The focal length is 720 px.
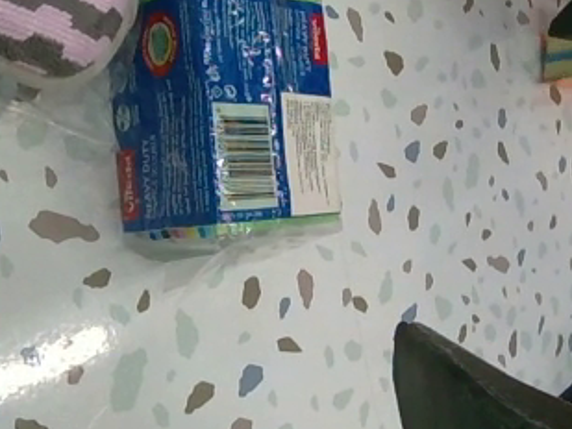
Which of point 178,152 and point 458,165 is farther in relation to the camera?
point 458,165

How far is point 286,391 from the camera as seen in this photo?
368 millimetres

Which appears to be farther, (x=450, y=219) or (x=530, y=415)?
(x=450, y=219)

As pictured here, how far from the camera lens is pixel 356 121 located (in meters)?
0.424

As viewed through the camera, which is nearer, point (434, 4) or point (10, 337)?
point (10, 337)

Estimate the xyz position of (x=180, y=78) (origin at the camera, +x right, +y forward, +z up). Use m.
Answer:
(-0.040, 0.268, 0.051)

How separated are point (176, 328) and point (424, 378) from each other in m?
0.208

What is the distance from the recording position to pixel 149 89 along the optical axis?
11.13 inches

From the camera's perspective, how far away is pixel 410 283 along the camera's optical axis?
1.481 ft

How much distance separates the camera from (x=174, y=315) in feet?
1.055

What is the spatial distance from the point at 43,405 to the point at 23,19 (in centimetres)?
14.6

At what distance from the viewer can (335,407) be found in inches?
15.54

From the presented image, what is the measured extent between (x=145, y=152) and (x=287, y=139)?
5.7cm

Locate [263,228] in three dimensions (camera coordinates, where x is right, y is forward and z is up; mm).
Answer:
(-9, 275, -5)

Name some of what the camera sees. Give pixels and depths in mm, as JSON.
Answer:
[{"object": "green-and-blue pack", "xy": [219, 80], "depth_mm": 264}]

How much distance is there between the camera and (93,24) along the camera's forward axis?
24.0cm

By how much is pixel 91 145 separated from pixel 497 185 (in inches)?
13.16

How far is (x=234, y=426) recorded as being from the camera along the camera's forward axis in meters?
0.343
